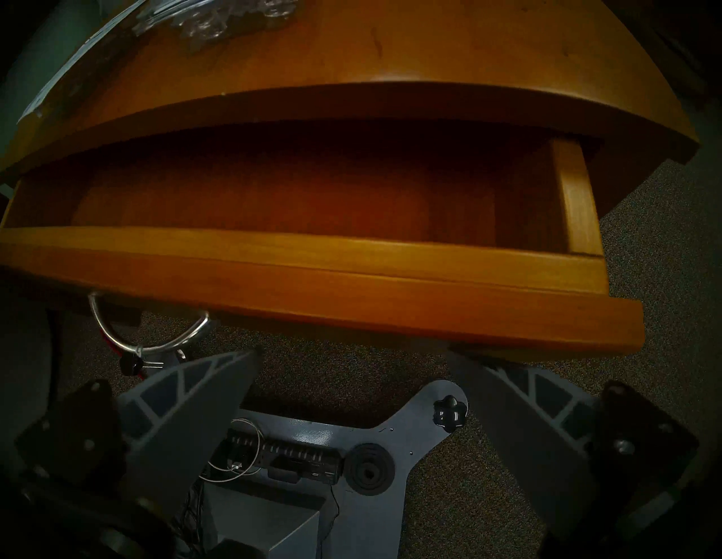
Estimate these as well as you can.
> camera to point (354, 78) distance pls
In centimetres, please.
9.2
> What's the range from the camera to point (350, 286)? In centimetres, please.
8.0
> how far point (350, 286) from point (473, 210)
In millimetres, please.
136
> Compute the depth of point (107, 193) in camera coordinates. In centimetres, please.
23.8
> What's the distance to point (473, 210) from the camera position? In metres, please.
0.179
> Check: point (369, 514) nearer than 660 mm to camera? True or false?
True
